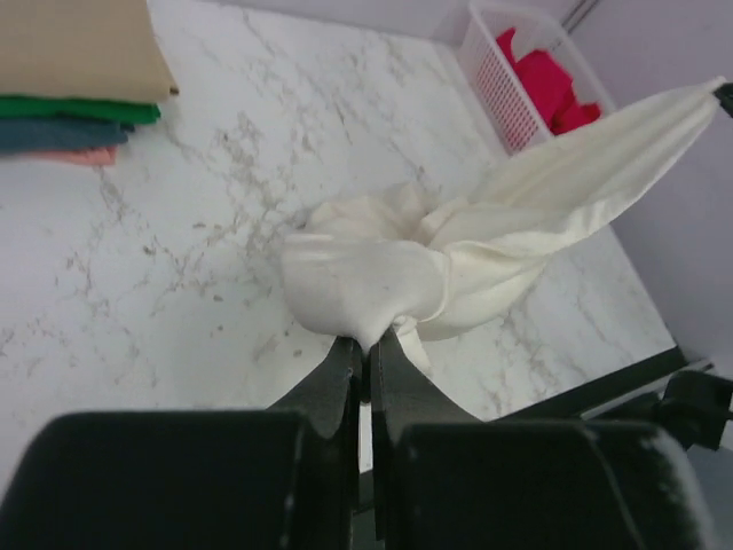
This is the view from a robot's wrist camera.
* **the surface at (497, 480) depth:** 3.2 cm
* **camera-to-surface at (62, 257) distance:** 43.6 cm
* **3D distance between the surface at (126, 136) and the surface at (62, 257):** 14.8 cm
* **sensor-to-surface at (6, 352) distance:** 38.5 cm
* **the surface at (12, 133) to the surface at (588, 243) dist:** 84.1 cm
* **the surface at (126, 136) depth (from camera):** 48.7 cm
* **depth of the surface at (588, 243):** 81.7 cm
